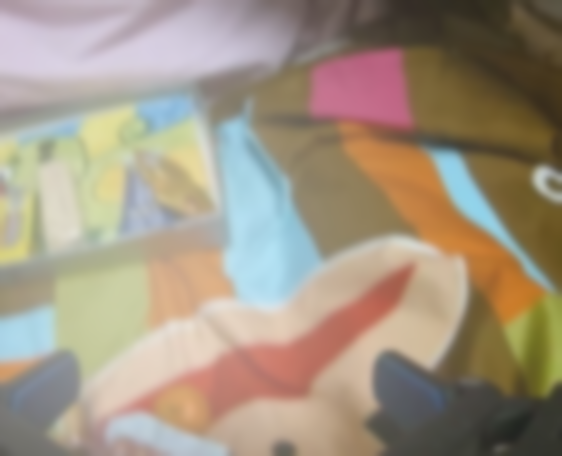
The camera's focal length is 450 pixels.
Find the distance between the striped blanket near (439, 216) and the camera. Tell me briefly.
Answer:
309 millimeters, roughly.
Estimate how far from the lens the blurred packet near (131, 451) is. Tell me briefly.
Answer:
Roughly 240 millimeters from the viewpoint.
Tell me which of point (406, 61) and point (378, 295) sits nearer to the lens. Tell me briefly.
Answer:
That would be point (378, 295).
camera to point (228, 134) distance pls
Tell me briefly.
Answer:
Estimated at 466 millimeters.
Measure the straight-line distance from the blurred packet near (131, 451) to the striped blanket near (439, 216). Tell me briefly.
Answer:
254 millimeters
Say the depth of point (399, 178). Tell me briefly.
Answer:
It's roughly 352 millimeters from the lens.
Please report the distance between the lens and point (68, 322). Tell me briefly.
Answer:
313 millimeters, roughly.
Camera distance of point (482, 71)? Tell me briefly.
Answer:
379 millimeters.
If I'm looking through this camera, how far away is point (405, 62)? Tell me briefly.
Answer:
I'd say 385 millimeters.
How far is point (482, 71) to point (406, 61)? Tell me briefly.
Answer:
That's roughly 73 millimeters.
